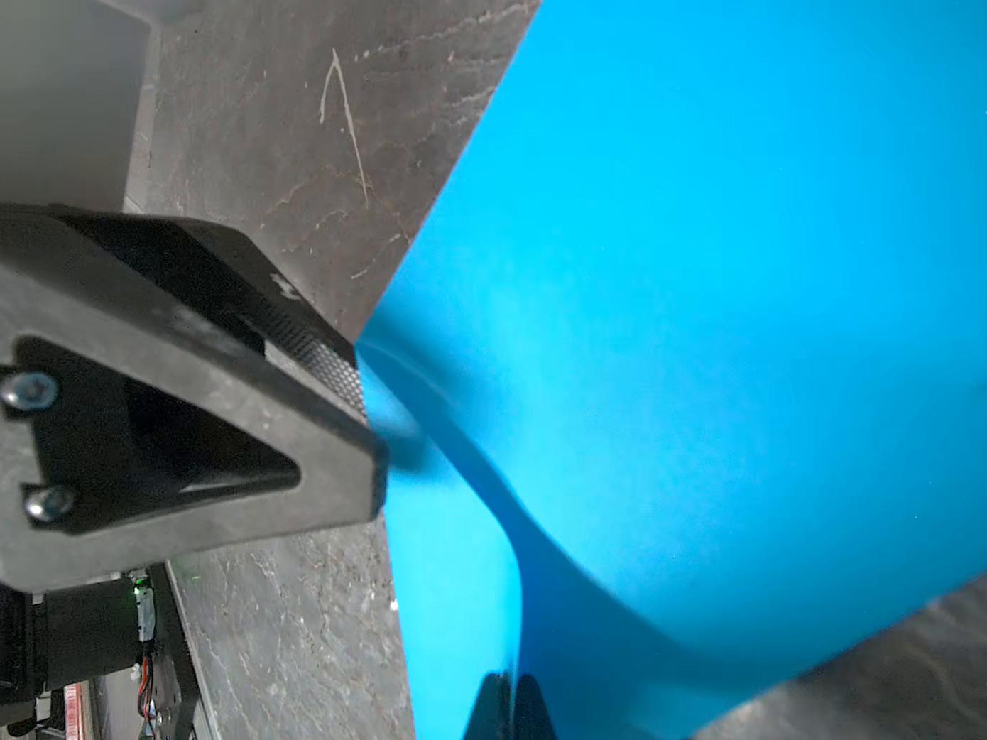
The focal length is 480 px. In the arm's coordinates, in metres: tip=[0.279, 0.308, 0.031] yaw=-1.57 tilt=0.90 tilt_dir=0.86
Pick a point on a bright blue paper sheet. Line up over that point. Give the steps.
Bright blue paper sheet: at (798, 319)
Going straight down, the gripper lands at: (547, 674)
Gap right in the picture: about 0.051 m
Gap up in the picture: about 0.062 m
Picture right, in the arm's axes = (cos(yaw), sin(yaw)) = (cos(-1.57), sin(-1.57)) = (0.001, -1.000)
Picture up, in the arm's axes = (-sin(yaw), cos(yaw)) = (1.000, 0.001)
Move = gap right * picture right + gap up * picture up = 0.051 * (0.001, -1.000) + 0.062 * (1.000, 0.001) = (0.062, -0.051) m
Goal = tip + move = (0.279, 0.308) + (0.062, -0.051) = (0.341, 0.257) m
Distance to move = sqrt(0.062^2 + (-0.051)^2) = 0.080 m
Lined up before the move (within 0.02 m)? 0.080 >= 0.02, so no
